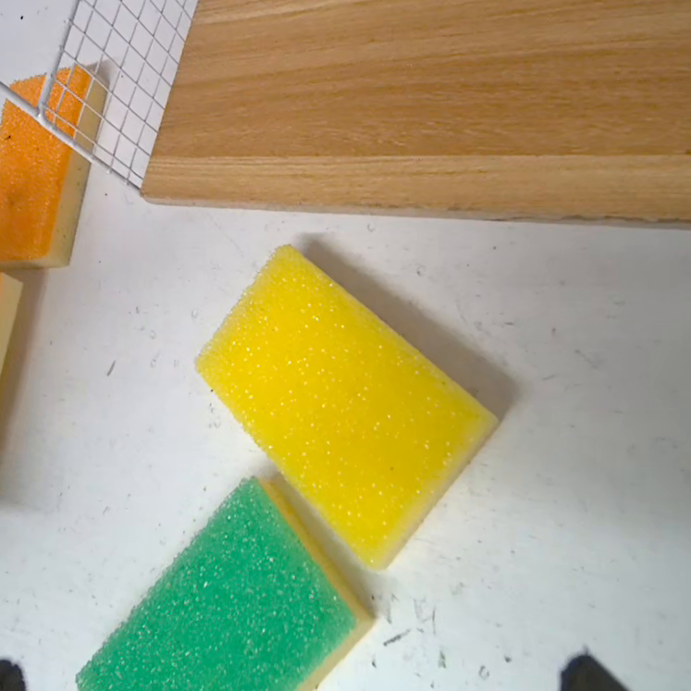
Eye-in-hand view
Which has less clearance from the photo's top edge, the yellow sponge at (365, 427) or the green sponge at (230, 639)?
Options: the yellow sponge | the green sponge
Answer:
the yellow sponge
In a left-right flipped copy of this picture, which side would the green sponge at (230, 639) be on relative to the yellow sponge at (365, 427), right or left?
Options: left | right
Answer:
right
From the viewpoint of someone looking back toward the camera, is the yellow sponge at (365, 427) left of the green sponge at (230, 639)?
Options: no | yes
Answer:
yes
